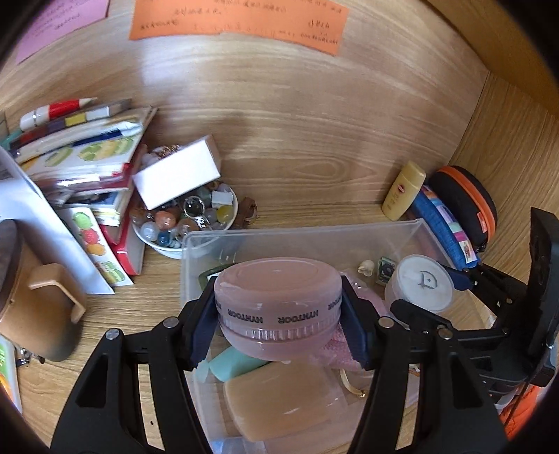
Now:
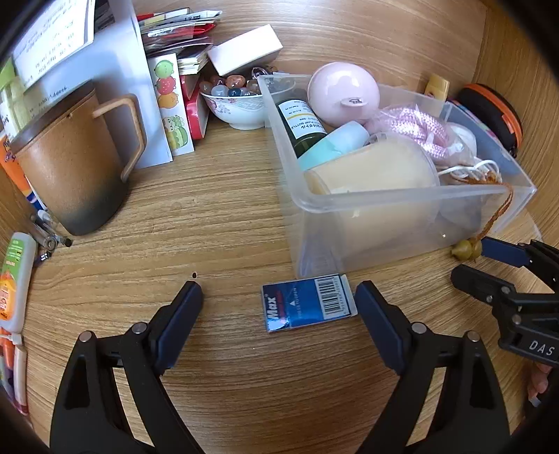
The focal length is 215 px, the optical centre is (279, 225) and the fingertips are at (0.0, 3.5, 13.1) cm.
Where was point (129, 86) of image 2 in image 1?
[53, 236]
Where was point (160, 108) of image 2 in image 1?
[90, 255]
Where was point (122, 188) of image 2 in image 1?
[76, 327]
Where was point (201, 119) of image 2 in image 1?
[134, 257]
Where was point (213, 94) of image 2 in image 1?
[143, 235]
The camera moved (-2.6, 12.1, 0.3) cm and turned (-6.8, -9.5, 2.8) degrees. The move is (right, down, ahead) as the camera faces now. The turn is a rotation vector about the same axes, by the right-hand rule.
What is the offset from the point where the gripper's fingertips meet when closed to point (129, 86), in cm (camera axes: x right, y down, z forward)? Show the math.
In image 1: (53, 236)
Lens distortion: too large to triangulate
Depth ≈ 11.7 cm
Right of the camera ≈ -12.5 cm
Down from the camera ≈ -11.7 cm
From the fingertips = (right, down, depth) - fingertips = (-12.5, -11.7, 11.7) - (0.0, 3.5, 13.1) = (-12.5, -15.2, -1.4) cm
Is that point where the fingertips would close? no
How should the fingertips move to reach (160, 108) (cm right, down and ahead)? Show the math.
In image 1: (90, 255)
Lens distortion: too large to triangulate
Depth ≈ 15.1 cm
Right of the camera ≈ -10.8 cm
Down from the camera ≈ -10.6 cm
From the fingertips = (right, down, depth) - fingertips = (-10.8, -10.6, 15.1) - (0.0, 3.5, 13.1) = (-10.8, -14.1, 2.0) cm
Is that point where the fingertips would close? no
